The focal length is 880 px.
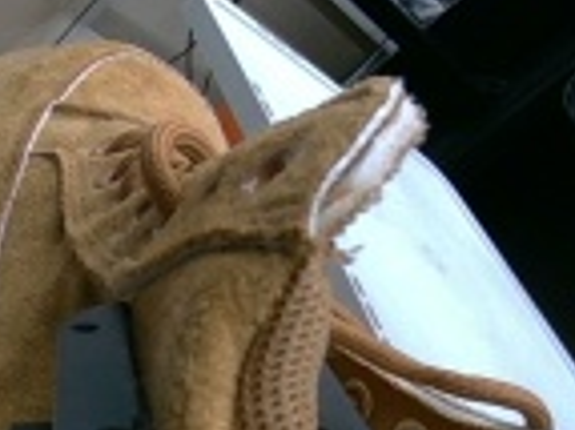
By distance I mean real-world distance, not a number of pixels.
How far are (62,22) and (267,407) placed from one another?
1.73 meters

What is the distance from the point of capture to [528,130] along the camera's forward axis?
4.887ft

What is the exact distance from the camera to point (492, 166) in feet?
4.99

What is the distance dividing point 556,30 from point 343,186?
1470mm

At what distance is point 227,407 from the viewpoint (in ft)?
0.27

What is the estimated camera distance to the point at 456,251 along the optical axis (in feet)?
1.55

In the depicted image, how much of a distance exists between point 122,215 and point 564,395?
1.115 ft

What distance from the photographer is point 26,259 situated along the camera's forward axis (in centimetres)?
15.0

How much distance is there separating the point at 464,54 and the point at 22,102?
1413 millimetres

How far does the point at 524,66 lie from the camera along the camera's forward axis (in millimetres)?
1509

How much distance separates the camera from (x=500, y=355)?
0.41m

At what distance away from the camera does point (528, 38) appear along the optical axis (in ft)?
4.92

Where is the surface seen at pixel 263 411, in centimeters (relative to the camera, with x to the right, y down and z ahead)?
(-0.2, 1.8, 8.1)

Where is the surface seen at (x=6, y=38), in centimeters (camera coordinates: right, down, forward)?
(-60.4, -38.3, 184.8)

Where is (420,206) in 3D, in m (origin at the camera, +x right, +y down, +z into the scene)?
(0.066, -0.003, 0.479)

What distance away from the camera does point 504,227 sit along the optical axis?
1489mm
